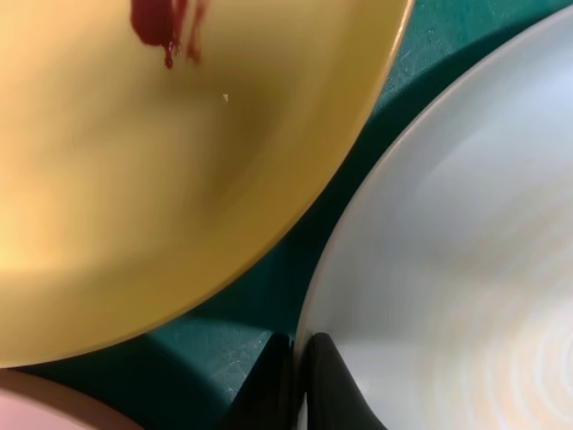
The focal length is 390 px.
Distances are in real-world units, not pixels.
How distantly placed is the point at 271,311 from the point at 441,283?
0.04m

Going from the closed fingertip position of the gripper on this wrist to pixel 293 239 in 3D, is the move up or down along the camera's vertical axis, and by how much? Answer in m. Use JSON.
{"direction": "up", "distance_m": 0.028}

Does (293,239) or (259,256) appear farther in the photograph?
(293,239)

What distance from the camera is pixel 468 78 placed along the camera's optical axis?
87 mm

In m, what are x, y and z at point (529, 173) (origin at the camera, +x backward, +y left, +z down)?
(-0.092, -0.059, -0.010)

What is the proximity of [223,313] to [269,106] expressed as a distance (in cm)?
5.5

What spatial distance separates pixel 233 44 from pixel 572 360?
0.12 m

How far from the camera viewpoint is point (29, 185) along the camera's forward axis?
94mm

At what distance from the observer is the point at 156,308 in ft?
0.28

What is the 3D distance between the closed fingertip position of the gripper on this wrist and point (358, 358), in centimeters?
1.8

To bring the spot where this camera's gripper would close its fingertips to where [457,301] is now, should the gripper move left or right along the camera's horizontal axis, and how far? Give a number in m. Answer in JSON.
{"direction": "right", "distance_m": 0.042}

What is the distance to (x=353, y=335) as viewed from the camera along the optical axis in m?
0.10

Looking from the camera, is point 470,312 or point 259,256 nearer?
point 259,256

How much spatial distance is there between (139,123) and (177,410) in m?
0.08

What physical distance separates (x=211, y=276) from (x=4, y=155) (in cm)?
5.8

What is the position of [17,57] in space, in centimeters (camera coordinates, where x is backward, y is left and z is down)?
(-8.7, 6.0, -3.5)

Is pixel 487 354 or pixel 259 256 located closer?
pixel 259 256

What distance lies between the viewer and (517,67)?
0.280 ft

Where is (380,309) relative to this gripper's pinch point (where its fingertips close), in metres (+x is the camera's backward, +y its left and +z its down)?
(-0.003, -0.022, -0.010)

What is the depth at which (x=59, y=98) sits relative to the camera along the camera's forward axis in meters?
0.09

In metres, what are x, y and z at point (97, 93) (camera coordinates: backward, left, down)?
(-0.088, 0.043, -0.027)

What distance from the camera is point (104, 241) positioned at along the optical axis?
96mm

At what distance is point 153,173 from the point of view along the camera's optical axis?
0.09 m

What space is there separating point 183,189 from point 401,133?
5.3 cm

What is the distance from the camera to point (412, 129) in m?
0.09
